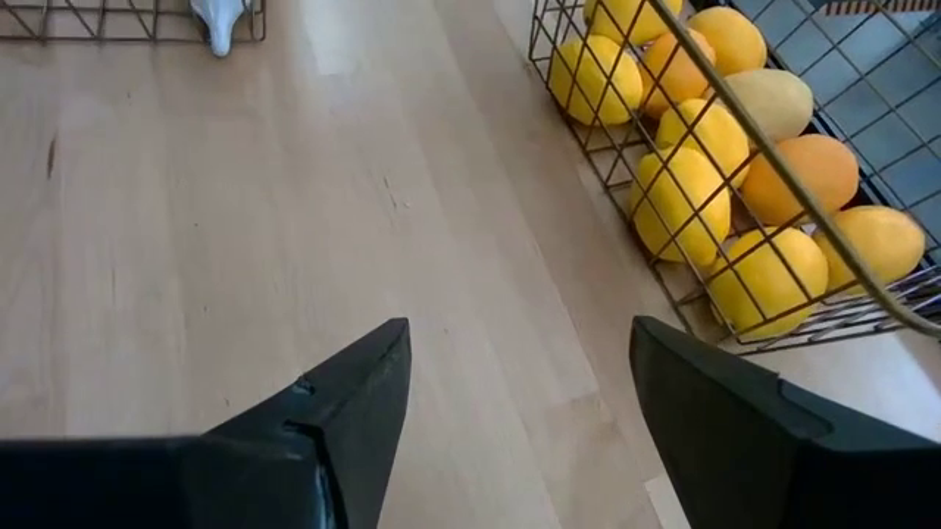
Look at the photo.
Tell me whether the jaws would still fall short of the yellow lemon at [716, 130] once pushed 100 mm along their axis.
yes
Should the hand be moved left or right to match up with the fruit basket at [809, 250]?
right
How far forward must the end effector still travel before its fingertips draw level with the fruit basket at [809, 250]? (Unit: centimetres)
roughly 14.9 cm
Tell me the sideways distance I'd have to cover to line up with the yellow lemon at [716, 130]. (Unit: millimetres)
right by 135 mm
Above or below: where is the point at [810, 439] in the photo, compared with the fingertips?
below
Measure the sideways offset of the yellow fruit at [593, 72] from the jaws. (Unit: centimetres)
right by 6.6 cm
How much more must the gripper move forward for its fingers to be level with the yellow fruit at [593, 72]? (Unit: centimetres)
roughly 22.8 cm
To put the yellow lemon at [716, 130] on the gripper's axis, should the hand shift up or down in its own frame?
up
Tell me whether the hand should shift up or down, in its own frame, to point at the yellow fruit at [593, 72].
up
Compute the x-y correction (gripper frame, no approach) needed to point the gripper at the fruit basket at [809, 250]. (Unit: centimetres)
right by 17.3 cm and down by 2.7 cm
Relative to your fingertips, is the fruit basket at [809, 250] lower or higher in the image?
higher
